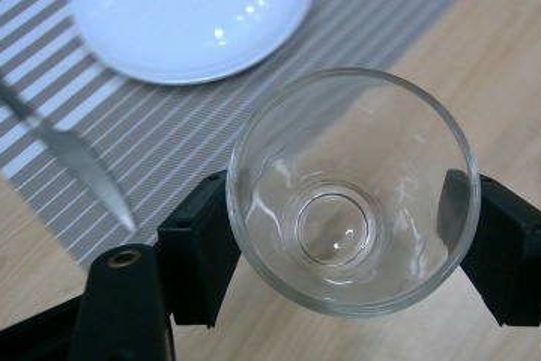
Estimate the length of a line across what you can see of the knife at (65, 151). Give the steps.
Real span ~ 2.1 cm
Edges: (58, 159), (79, 138)
Apparent span = sqrt((79 - 58)**2 + (159 - 138)**2) = 30 px
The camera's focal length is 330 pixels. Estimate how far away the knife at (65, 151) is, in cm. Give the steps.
Depth = focal length * real span / apparent span = 330 * 2.1 / 30 = 23.1 cm
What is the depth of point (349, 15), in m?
0.27
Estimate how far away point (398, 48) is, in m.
0.26
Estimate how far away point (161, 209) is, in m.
0.23
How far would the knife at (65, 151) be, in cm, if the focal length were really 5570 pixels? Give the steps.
Depth = focal length * real span / apparent span = 5570 * 2.1 / 30 = 389.9 cm
